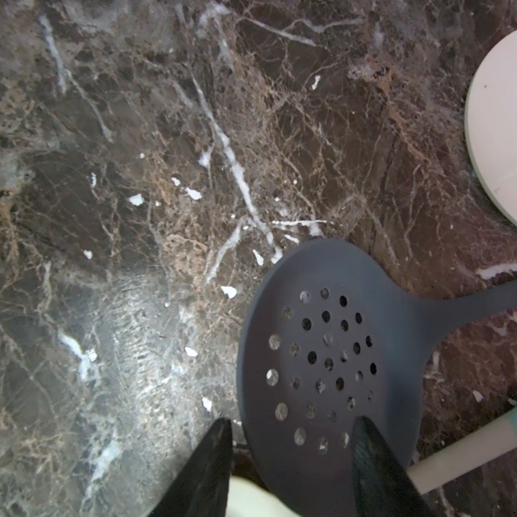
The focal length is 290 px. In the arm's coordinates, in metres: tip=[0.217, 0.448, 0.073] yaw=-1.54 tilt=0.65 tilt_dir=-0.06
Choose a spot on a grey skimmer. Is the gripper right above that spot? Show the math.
Grey skimmer: pixel (320, 358)
Going straight down, the gripper lands at: (288, 420)
Gap right in the picture ≈ 0.014 m
Gap up in the picture ≈ 0.019 m
Picture right, in the arm's axes = (cos(yaw), sin(yaw)) = (cos(-1.54), sin(-1.54)) = (0.031, -1.000)
Picture up, in the arm's axes = (-sin(yaw), cos(yaw)) = (1.000, 0.031)
Move = gap right × picture right + gap up × picture up = 0.014 × (0.031, -1.000) + 0.019 × (1.000, 0.031) = (0.019, -0.013) m
Goal = tip + move = (0.217, 0.448) + (0.019, -0.013) = (0.236, 0.435) m
Distance to move = √(0.019² + (-0.013)²) = 0.023 m
Lined up (within 0.02 m)? 0.023 ≥ 0.02, so no
